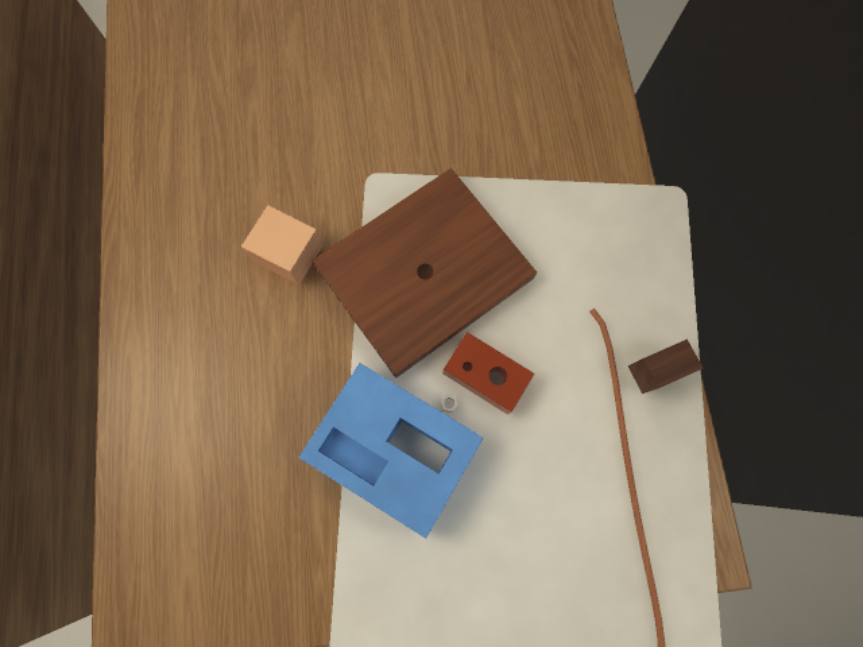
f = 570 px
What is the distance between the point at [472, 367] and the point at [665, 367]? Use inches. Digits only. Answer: 6.0
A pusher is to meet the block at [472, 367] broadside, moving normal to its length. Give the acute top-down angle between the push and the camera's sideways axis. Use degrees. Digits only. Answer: 61
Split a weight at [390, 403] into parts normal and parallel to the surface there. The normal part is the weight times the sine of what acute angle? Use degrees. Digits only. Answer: 90
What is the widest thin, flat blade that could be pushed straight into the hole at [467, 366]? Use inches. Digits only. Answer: 0.3
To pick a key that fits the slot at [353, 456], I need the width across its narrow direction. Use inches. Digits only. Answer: 0.8
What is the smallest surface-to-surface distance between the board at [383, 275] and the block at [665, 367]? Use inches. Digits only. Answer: 4.3
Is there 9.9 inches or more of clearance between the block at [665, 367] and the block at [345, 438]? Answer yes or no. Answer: No.
